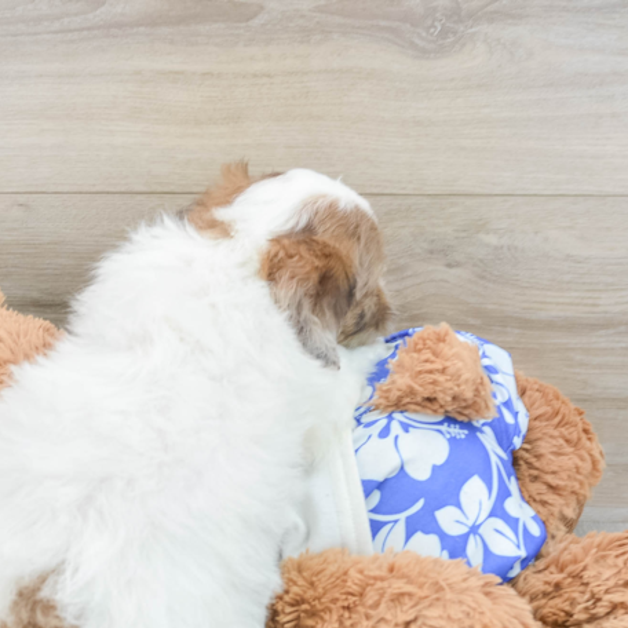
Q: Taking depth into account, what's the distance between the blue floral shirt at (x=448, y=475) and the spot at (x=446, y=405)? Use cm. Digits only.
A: 2.8
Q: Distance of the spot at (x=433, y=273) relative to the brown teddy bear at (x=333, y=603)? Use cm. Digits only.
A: 18.1
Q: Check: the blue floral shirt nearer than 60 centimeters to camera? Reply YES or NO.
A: YES.
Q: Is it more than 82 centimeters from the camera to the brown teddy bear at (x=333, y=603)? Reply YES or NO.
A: NO.
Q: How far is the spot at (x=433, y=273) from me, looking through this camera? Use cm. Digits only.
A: 53.4
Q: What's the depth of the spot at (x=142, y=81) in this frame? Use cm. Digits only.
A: 50.8
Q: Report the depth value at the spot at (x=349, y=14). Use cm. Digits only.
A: 49.0
